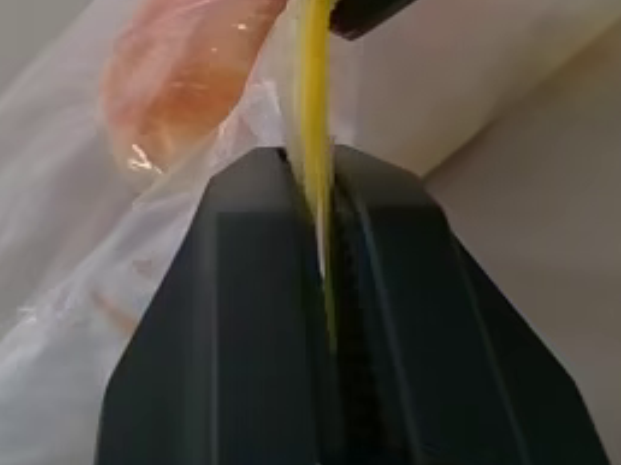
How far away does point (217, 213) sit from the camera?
80 millimetres

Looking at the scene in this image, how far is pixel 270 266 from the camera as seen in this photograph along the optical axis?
2.87 inches

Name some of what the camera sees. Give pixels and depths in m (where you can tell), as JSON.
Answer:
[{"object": "clear plastic bag", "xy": [18, 316]}, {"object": "orange snack", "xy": [188, 42], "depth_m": 0.194}]

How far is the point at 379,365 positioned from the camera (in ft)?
0.223

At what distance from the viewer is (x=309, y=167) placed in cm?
8.9

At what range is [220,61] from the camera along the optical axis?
190 mm

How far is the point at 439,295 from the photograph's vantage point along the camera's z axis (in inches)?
2.84

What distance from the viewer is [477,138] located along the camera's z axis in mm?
188

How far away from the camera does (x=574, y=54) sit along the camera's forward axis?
19.4 centimetres

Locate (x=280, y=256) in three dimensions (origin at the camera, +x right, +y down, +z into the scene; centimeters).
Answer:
(-0.2, 0.2, 7.4)

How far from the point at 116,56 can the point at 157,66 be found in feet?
0.046

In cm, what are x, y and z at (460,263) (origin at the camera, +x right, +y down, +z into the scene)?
(1.1, 0.2, 7.5)
